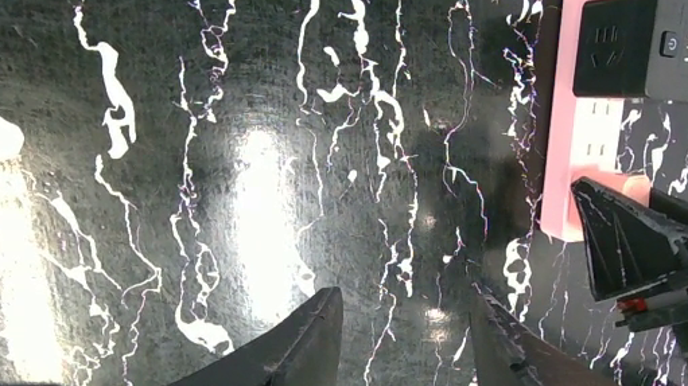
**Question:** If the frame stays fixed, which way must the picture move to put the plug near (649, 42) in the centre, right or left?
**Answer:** left

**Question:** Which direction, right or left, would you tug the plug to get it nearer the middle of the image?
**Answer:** left

